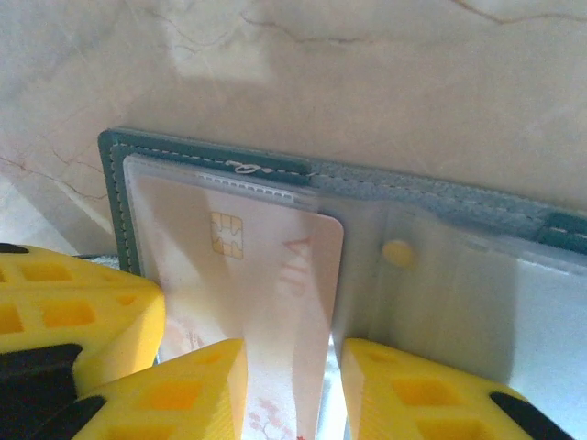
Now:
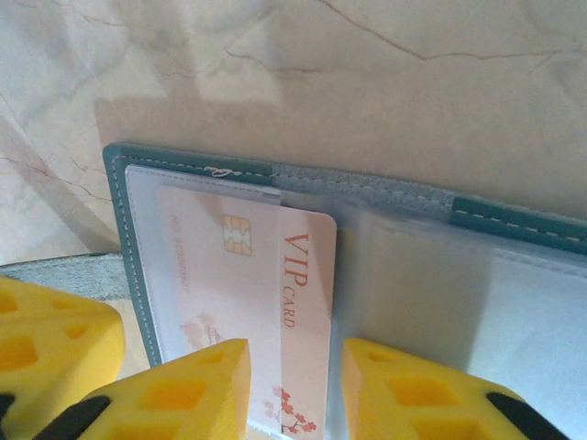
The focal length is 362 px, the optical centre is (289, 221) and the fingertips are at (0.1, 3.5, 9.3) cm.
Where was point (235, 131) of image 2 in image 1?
[252, 117]
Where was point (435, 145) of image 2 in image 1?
[506, 134]
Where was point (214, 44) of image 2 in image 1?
[227, 8]
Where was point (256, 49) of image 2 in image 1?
[281, 15]
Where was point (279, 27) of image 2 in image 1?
out of view
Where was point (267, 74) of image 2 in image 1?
[294, 46]
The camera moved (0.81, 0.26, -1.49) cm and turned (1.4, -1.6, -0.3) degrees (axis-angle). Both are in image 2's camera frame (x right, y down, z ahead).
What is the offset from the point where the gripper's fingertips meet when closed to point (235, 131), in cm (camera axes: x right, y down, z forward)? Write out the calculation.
Match in image 1: (252, 117)
Lens distortion: small
With the camera's turn undone = (252, 117) rotated by (-1.4, 1.6, 0.3) degrees = (263, 127)
Shift in x = 263 - 235 = 28 px
Pixels from centre = 263 - 289 = -26 px
Depth = (focal length × move right - pixels from centre × move ahead) / shift = (362 × 0.81 - (-26) × (-1.49)) / 28 = (293.22 - 38.74) / 28 = 254.48 / 28 = 9.1 cm
Right of the camera = (x - centre x) × depth / focal length = (235 - 289) × 9.1 / 362 = -1.4 cm
Down from the camera = (y - centre y) × depth / focal length = (131 - 221) × 9.1 / 362 = -2.3 cm
From the fingertips = (right, down, depth) - fingertips = (-1.4, -2.3, 9.1) - (0.1, 3.5, 9.3) = (-1.5, -5.8, -0.2) cm
Is that point where the fingertips would close? no
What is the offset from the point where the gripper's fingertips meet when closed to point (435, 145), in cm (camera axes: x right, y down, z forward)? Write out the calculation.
Match in image 1: (506, 134)
Lens distortion: small
With the camera's turn undone = (506, 134) rotated by (-1.4, 1.6, 0.3) degrees = (519, 143)
Shift in x = 519 - 435 = 84 px
Pixels from centre = 519 - 289 = 230 px
Depth = (focal length × move right - pixels from centre × move ahead) / shift = (362 × 0.81 - 230 × (-1.49)) / 84 = (293.22 - (-342.7)) / 84 = 635.92 / 84 = 7.6 cm
Right of the camera = (x - centre x) × depth / focal length = (435 - 289) × 7.6 / 362 = 3.1 cm
Down from the camera = (y - centre y) × depth / focal length = (145 - 221) × 7.6 / 362 = -1.6 cm
From the fingertips = (right, down, depth) - fingertips = (3.1, -1.6, 7.6) - (0.1, 3.5, 9.3) = (3.0, -5.1, -1.7) cm
Is that point where the fingertips would close? no
